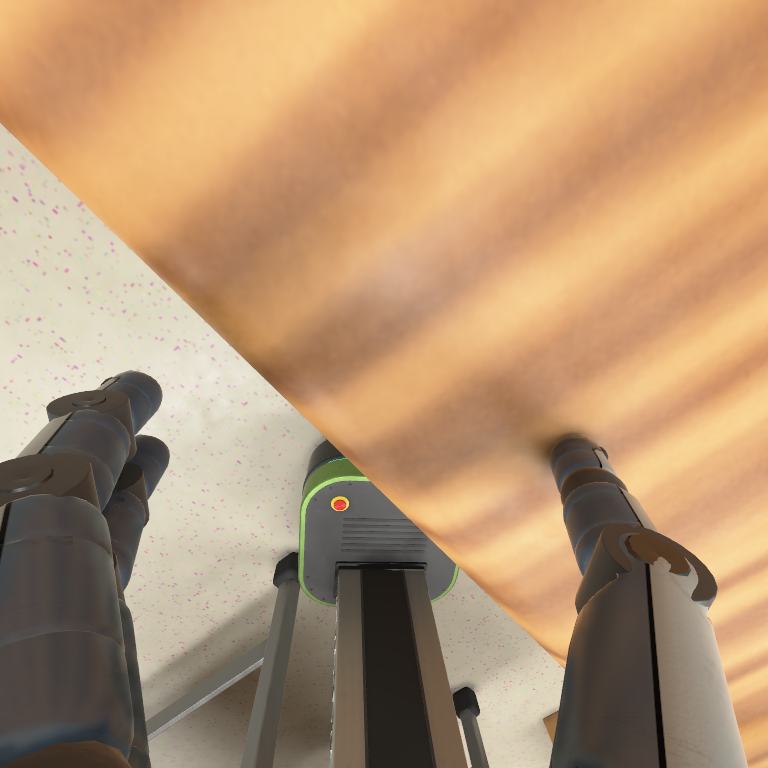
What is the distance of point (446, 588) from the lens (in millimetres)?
1098

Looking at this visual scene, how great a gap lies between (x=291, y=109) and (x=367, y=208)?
29 mm

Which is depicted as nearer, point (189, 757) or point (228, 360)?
point (228, 360)

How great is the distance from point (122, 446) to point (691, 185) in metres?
0.168

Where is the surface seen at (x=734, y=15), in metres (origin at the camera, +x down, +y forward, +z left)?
(-0.093, 0.090, -0.088)

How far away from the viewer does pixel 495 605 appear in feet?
4.980

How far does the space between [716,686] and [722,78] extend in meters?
0.138

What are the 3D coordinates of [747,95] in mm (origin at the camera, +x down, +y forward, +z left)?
(-78, 97, -98)

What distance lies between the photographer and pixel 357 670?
0.773 m

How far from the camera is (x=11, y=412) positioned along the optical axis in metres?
1.051

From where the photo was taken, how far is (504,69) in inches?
3.54

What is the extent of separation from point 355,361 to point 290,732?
7.745 ft

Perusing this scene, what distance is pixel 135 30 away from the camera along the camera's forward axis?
8.2 cm

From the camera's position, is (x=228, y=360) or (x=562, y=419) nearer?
(x=562, y=419)

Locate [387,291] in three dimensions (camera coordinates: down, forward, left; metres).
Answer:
(-0.028, 0.107, -0.001)

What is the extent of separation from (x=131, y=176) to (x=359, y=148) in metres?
0.059

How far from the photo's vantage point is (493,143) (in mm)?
96

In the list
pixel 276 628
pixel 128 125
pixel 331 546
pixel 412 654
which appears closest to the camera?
pixel 128 125

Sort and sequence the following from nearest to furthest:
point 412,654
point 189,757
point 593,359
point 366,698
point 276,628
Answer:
point 593,359 → point 366,698 → point 412,654 → point 276,628 → point 189,757

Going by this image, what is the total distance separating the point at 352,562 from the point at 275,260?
107.3 centimetres

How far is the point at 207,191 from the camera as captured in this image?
0.309 feet

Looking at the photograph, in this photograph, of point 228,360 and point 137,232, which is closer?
point 137,232

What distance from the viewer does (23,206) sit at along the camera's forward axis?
873 millimetres
